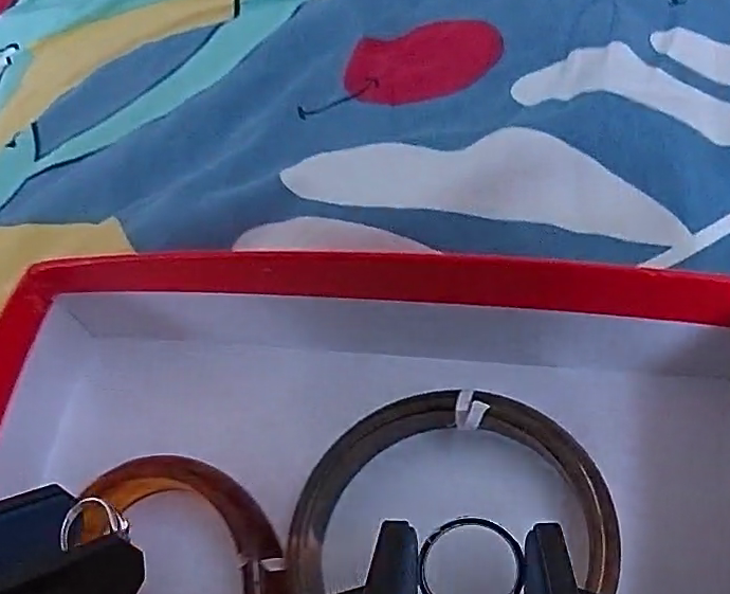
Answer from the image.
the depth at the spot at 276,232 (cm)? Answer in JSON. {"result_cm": 19.0}
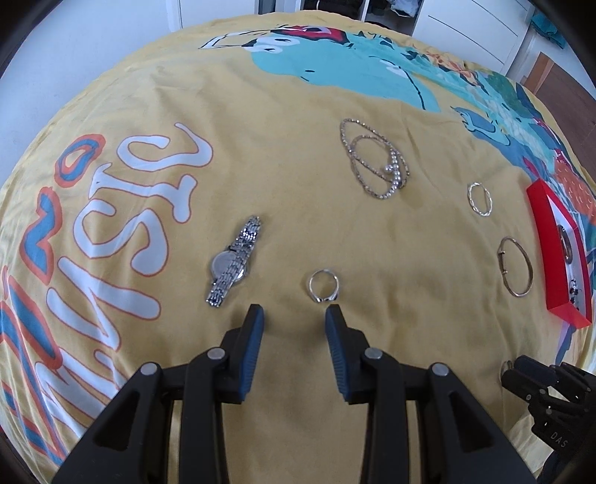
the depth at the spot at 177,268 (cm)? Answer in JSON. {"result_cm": 13.1}
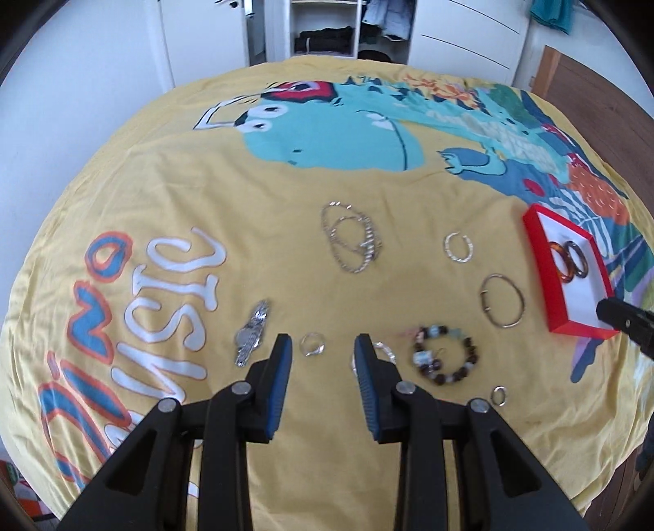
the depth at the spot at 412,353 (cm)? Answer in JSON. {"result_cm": 21.5}
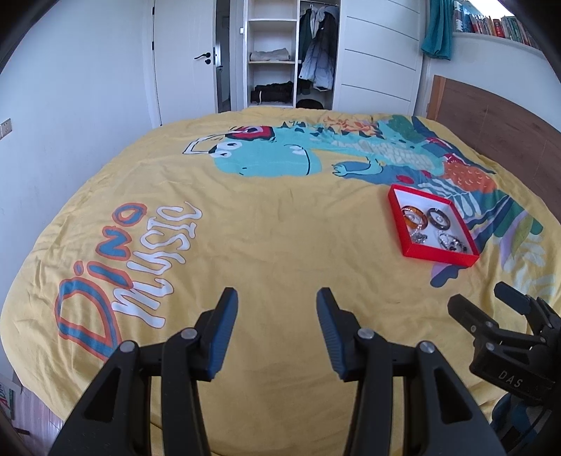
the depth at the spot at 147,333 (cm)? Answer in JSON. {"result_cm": 23.1}
